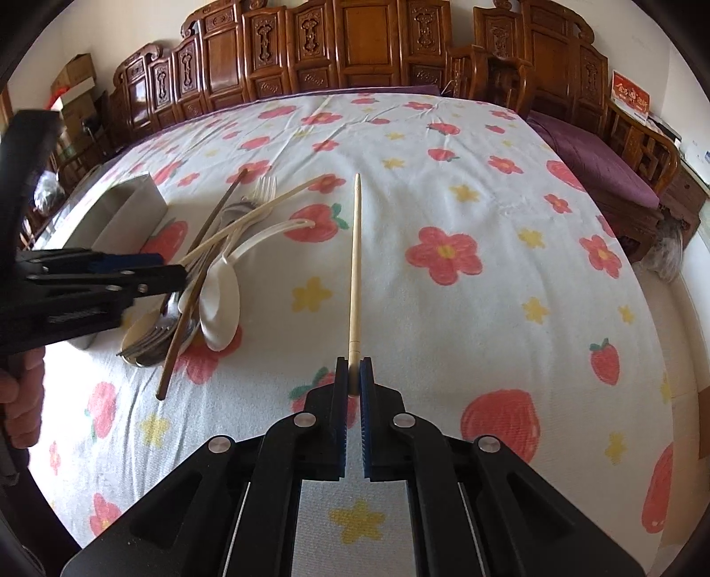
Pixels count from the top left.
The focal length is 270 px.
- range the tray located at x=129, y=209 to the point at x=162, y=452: 9 inches
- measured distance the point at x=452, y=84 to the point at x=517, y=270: 37 inches
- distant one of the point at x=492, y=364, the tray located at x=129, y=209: the tray located at x=129, y=209
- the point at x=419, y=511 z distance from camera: 2 inches
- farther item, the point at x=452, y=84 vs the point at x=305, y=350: the point at x=452, y=84
